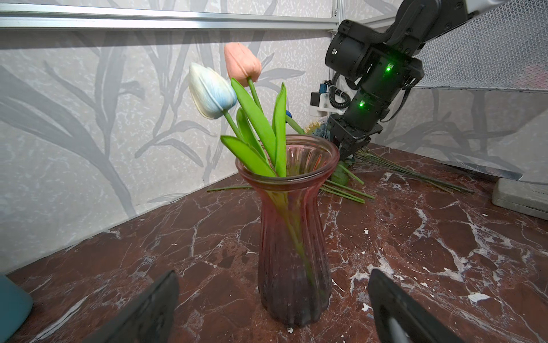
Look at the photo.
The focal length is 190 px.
After mirroring the image top-to-bottom, on which side of the gripper, right or left, would the blue tulip at (212, 92) sit? Format: JSON
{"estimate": "left"}
If the gripper swept sideways toward the blue tulip at (212, 92), which of its sides, right or left, would the gripper reach first, as seen from the camera? Format: JSON
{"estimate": "right"}
